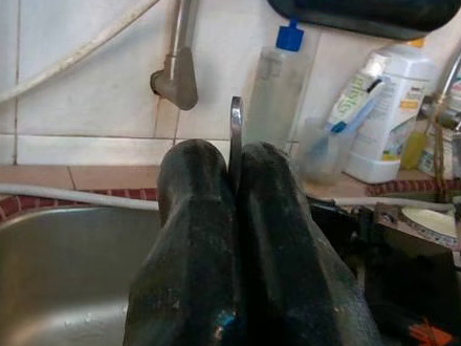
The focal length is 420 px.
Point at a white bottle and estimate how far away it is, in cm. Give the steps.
Position in the image: (408, 72)
Edge pixels: (356, 177), (410, 45)
Size in the image = √((410 - 356)² + (177 - 45)²) = 143 px
Actual size ≈ 19.9 cm
Distance = focal length × actual size / size in the image = 420 × 19.9 / 143 = 58.4 cm
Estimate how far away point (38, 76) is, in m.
0.441
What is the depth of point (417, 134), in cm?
70.8
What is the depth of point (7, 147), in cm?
46.0
